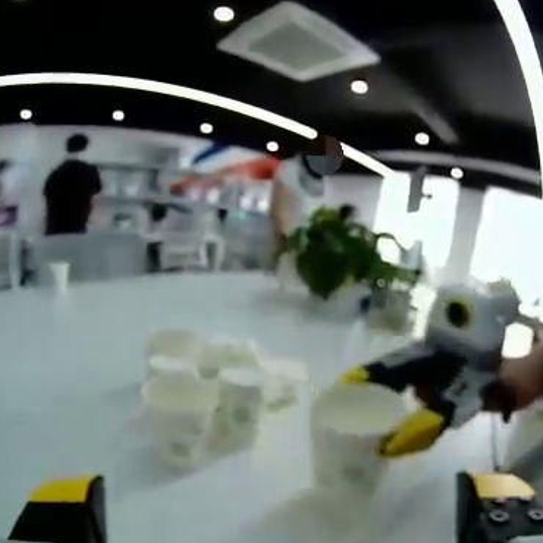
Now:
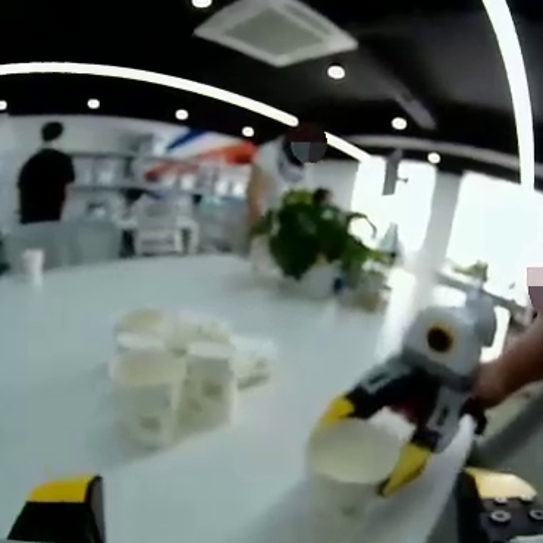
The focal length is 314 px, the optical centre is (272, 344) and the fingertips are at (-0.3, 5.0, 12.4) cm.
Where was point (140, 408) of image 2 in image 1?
[171, 434]
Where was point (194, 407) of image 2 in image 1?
[223, 432]
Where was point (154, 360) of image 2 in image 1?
[186, 384]
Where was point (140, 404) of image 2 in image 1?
[171, 429]
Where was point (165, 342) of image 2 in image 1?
[196, 365]
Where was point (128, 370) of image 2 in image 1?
[160, 395]
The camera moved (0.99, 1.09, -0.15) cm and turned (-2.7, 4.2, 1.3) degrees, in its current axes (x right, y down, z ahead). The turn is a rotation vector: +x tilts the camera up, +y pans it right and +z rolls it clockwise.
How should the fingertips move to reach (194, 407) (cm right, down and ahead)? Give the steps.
In image 1: (223, 432)
Lens distortion: too large to triangulate
Estimated depth ≈ 32.4 cm
Right of the camera ≈ -8.4 cm
Down from the camera ≈ 6.7 cm
Offset = (right, down, depth) − fingertips = (-8.4, 6.7, 32.4) − (-0.3, 5.0, 12.4) = (-8.1, 1.7, 20.0) cm
If I closed now, would that point be between the fingertips? no
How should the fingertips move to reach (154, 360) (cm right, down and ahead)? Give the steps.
In image 1: (186, 384)
Lens distortion: small
Without the rotation = (186, 384) rotated by (2.7, -4.2, -1.3) degrees = (162, 372)
Parallax in y = 372 − 360 = 12 px
Pixels from centre = 372 − 344 = 28 px
Depth = (focal length × move down − pixels from centre × move ahead) / parallax = (314 × 1.09 − 28 × (-0.15)) / 12 = (342.26 − (-4.2)) / 12 = 346.46 / 12 = 28.9 cm
Right of the camera ≈ -11.4 cm
Down from the camera ≈ 1.5 cm
Offset = (right, down, depth) − fingertips = (-11.4, 1.5, 28.9) − (-0.3, 5.0, 12.4) = (-11.1, -3.5, 16.5) cm
If I closed now, would that point be between the fingertips? no
